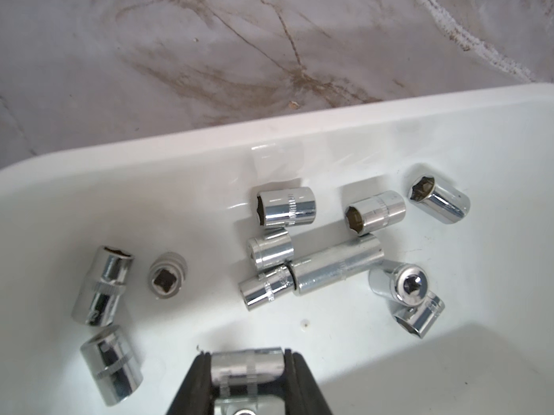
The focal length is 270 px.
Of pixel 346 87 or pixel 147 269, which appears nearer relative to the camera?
pixel 147 269

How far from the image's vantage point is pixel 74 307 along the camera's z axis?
100 mm

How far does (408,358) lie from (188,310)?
12.1 cm

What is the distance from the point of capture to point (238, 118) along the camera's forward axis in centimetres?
13.4

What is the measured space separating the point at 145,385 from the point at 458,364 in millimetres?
167

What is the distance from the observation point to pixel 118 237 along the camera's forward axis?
10.9 centimetres

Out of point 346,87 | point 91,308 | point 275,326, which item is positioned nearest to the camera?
point 91,308

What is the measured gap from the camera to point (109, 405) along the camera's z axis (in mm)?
106

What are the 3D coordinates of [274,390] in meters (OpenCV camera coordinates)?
(-0.001, 0.053, 0.081)

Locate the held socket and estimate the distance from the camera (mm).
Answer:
(245,370), 81 mm

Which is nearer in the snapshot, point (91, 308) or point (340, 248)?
point (91, 308)

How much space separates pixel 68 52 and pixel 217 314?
13.0 centimetres

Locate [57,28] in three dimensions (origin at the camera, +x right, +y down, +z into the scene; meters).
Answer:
(-0.098, -0.075, 0.112)

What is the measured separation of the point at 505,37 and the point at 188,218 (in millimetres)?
217

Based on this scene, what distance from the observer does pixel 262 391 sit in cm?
8.1

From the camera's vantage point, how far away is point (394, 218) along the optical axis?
140 millimetres

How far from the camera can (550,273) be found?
13.2 centimetres

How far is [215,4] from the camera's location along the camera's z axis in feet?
0.436
